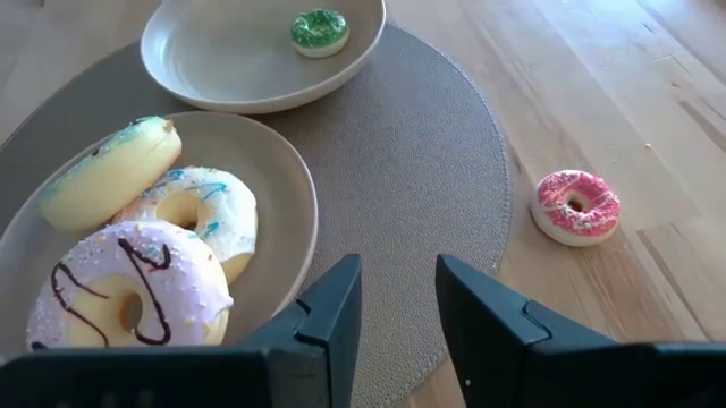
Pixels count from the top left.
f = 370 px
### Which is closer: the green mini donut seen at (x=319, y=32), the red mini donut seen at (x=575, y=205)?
The red mini donut

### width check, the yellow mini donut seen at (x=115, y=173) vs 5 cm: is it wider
No

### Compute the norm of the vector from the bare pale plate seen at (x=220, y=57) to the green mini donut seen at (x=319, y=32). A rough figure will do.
Approx. 9 cm

